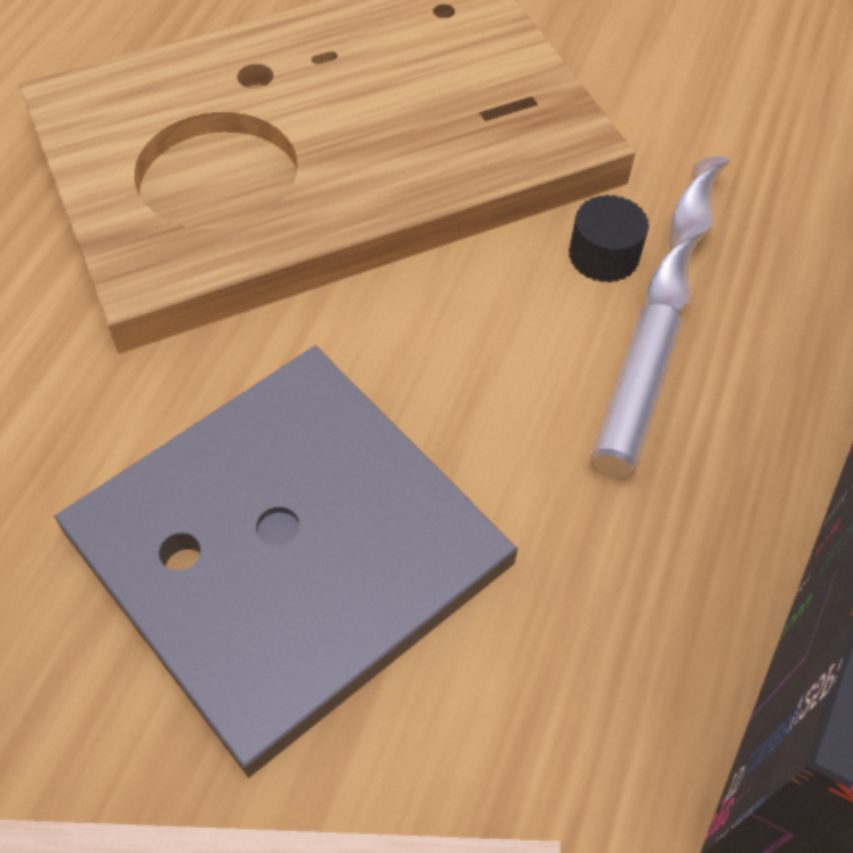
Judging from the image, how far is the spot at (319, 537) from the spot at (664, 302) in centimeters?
11.4

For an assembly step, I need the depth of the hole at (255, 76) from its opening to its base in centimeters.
0.8

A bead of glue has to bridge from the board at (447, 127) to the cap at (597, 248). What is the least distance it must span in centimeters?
1.2

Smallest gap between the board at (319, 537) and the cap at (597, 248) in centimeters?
7.6

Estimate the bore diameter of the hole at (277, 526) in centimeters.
1.0

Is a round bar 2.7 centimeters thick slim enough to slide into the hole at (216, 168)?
yes

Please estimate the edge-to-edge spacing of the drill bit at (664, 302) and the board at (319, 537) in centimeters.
3.2

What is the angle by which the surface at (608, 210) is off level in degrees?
0

